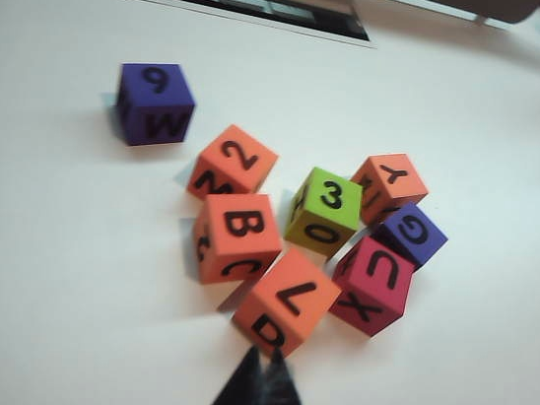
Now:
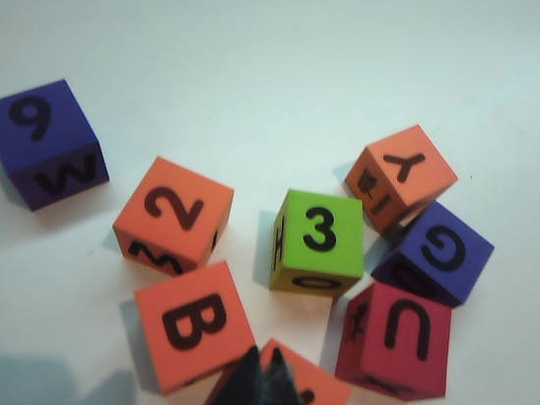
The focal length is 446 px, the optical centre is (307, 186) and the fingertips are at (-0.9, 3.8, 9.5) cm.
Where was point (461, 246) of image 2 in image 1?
[425, 232]
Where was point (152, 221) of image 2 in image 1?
[224, 158]
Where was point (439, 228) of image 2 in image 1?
[412, 217]
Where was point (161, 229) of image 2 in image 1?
[229, 164]
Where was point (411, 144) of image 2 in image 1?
[399, 164]
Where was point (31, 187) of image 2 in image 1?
[137, 125]
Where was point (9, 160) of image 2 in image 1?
[136, 99]
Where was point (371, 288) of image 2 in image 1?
[360, 241]
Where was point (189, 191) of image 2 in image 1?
[250, 149]
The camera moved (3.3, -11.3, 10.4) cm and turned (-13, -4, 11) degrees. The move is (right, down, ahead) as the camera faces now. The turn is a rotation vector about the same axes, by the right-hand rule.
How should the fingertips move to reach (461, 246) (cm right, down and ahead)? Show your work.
Match in image 1: (425, 232)
Lens distortion: small
With the camera's turn undone = (425, 232) rotated by (13, 4, -11) degrees = (457, 104)
Parallax in y = 104 - 246 = -142 px
Pixels from centre = 104 - 186 = -82 px
Depth = (focal length · move down - pixels from centre · move ahead) / parallax = (446 · (-11.3) - (-82) · 10.4) / (-142) = (-5039.8 - (-852.8)) / (-142) = -4187 / (-142) = 29.5 cm
Right of the camera = (x - centre x) · depth / focal length = (461 - 307) · 29.5 / 446 = 10.2 cm
Down from the camera = (y - centre y) · depth / focal length = (246 - 186) · 29.5 / 446 = 4.0 cm
From the fingertips = (right, down, depth) - fingertips = (10.2, 4.0, 29.5) - (-0.9, 3.8, 9.5) = (11.1, 0.2, 20.0) cm
Between the fingers? no
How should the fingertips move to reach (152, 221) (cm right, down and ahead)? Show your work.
Match in image 1: (224, 158)
Lens distortion: small
With the camera's turn undone = (224, 158) rotated by (13, 4, -11) degrees = (240, 69)
Parallax in y = 69 - 221 = -152 px
Pixels from centre = 69 - 186 = -117 px
Depth = (focal length · move down - pixels from centre · move ahead) / parallax = (446 · (-11.3) - (-117) · 10.4) / (-152) = (-5039.8 - (-1216.8)) / (-152) = -3823 / (-152) = 25.2 cm
Right of the camera = (x - centre x) · depth / focal length = (152 - 307) · 25.2 / 446 = -8.8 cm
Down from the camera = (y - centre y) · depth / focal length = (221 - 186) · 25.2 / 446 = 2.0 cm
From the fingertips = (right, down, depth) - fingertips = (-8.8, 2.0, 25.2) - (-0.9, 3.8, 9.5) = (-7.9, -1.8, 15.7) cm
Between the fingers? no
